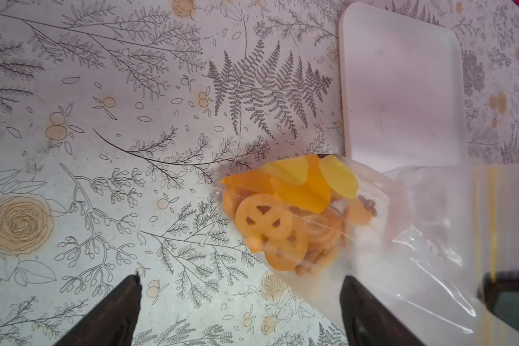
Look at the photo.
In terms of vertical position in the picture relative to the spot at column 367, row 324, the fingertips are further up.
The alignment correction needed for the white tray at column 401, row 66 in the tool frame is 0.231 m to the right and 0.039 m up.
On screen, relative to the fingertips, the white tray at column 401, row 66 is higher.
